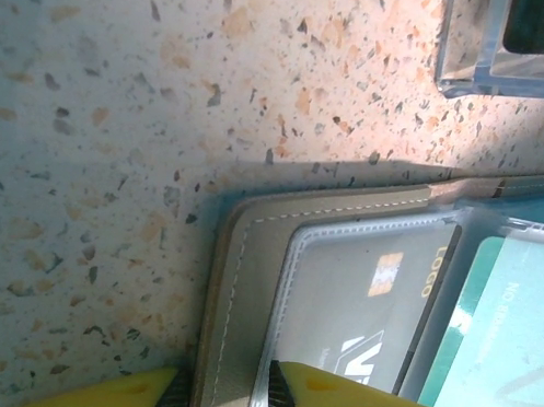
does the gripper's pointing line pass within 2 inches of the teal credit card no
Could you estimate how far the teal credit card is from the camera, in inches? about 4.8 inches
